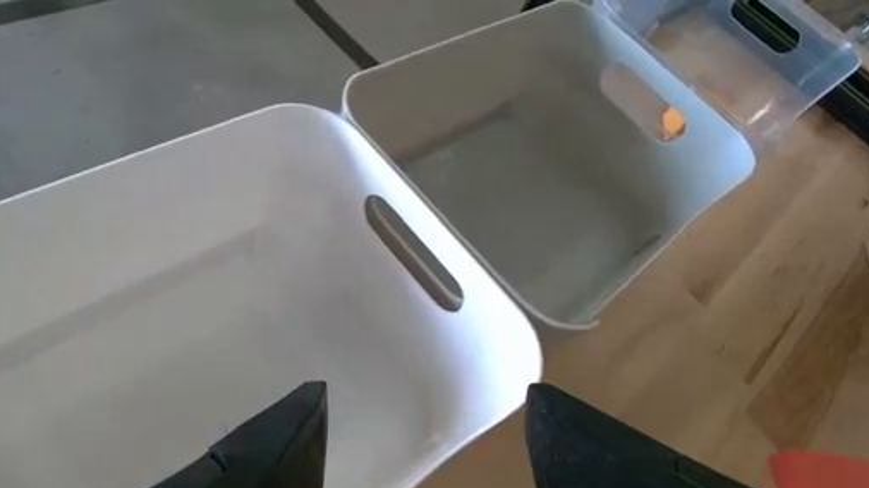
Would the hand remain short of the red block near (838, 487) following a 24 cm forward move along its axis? No.
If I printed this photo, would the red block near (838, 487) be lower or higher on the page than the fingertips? Lower.
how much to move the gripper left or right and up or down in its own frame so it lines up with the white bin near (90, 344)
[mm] Left by 128 mm, down by 31 mm.
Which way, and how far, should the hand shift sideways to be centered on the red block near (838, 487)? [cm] Right by 22.0 cm.
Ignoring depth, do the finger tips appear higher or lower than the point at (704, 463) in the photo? Higher.
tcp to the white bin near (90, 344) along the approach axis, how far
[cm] ~10.5 cm.
